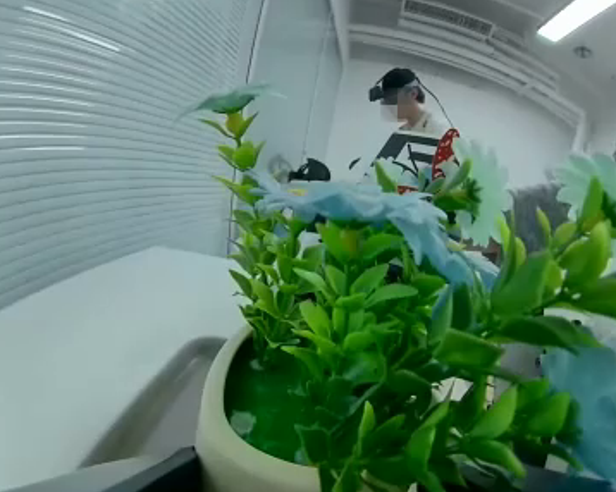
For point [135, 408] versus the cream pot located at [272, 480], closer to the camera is the cream pot located at [272, 480].
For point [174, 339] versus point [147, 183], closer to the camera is point [174, 339].
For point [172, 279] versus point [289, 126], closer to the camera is point [172, 279].
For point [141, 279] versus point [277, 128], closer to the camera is point [141, 279].
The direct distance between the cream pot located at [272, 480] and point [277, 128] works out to 154.9 cm.
